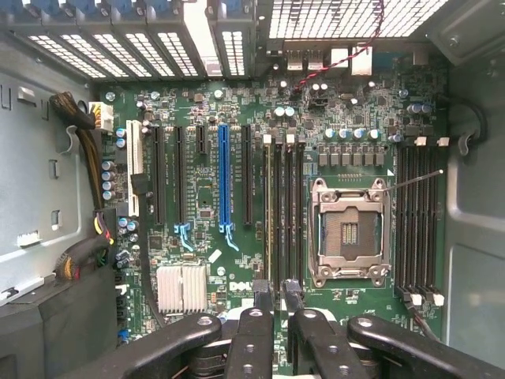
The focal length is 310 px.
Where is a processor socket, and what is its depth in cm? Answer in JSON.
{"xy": [349, 223], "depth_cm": 29.0}
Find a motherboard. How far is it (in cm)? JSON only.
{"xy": [226, 232], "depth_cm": 29.1}
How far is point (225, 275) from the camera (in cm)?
29.6
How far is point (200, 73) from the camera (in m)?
0.269
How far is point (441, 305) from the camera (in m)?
0.299
